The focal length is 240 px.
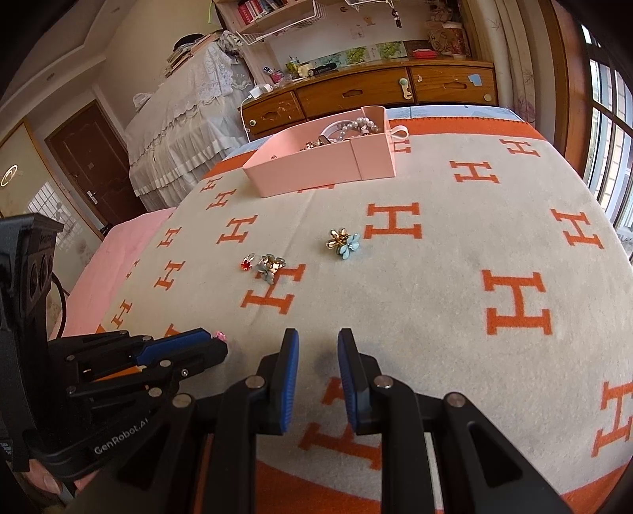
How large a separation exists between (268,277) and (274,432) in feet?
0.440

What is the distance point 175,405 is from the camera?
0.061 meters

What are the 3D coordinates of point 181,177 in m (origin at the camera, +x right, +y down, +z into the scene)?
(-0.931, -0.651, 1.381)

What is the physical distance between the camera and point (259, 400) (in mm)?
73

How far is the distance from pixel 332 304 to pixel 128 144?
2.605m

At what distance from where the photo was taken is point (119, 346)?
116 mm

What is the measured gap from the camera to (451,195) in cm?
18.2

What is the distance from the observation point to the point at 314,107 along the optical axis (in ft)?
2.918

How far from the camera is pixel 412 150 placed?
250mm

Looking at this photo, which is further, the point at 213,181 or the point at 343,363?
the point at 213,181

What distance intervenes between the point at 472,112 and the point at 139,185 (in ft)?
8.050

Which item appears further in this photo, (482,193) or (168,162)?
(168,162)

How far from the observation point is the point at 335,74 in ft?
2.365

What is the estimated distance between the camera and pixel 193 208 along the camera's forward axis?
0.378 m

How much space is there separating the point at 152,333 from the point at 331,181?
0.841 feet

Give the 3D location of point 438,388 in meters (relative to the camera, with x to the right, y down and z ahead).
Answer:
(0.061, 0.058, 0.101)

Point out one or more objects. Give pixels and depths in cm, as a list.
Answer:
- pink stone (220, 335): 16.3 cm

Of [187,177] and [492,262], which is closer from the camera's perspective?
[492,262]
